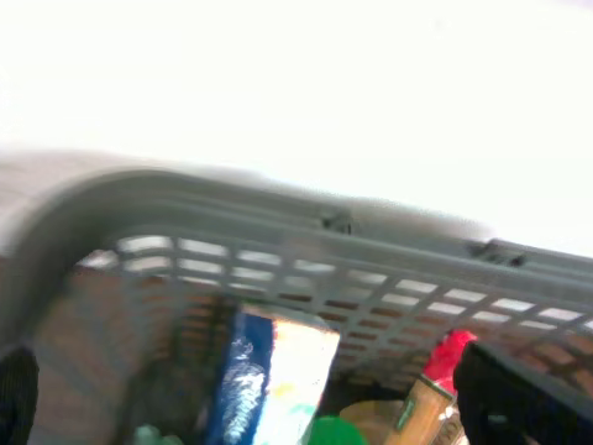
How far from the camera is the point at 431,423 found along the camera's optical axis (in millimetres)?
316

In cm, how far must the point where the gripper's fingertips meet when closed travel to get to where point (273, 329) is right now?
19.4

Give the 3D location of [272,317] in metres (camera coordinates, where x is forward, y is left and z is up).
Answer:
(0.287, 0.018, -0.068)

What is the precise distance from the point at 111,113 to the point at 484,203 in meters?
0.310

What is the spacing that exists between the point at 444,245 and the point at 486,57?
11.5cm

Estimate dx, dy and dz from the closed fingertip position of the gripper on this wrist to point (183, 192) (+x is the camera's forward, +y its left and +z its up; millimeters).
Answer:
(129, 55, 51)

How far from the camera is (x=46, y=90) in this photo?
257 millimetres

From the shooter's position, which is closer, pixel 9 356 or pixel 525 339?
pixel 9 356

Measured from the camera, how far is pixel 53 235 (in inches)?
7.78

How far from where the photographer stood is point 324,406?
41.4 cm

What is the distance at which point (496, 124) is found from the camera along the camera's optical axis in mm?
290

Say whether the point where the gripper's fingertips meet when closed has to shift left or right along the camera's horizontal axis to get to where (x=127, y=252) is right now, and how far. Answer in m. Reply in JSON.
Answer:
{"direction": "left", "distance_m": 0.097}

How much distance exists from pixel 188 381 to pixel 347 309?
0.624 ft

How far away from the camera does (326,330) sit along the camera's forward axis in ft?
0.975

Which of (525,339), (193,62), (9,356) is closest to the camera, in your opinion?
(9,356)

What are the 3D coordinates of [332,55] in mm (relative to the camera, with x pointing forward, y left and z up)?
(244, -21, 101)

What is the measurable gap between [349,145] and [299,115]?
0.153 feet

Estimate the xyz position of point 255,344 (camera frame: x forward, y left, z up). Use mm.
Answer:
(282, 30, -86)

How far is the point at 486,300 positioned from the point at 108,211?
25.4 cm

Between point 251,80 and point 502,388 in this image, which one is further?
point 251,80

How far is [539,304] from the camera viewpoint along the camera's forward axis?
287mm

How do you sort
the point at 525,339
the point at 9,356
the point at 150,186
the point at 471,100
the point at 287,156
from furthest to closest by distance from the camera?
1. the point at 525,339
2. the point at 287,156
3. the point at 471,100
4. the point at 150,186
5. the point at 9,356

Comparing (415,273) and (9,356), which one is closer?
(9,356)

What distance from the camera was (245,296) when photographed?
30.2 cm

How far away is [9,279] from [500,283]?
0.927ft

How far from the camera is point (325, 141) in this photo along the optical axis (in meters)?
0.300

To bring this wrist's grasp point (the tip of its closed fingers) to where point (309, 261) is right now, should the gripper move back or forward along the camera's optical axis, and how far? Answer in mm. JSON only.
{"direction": "forward", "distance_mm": 162}
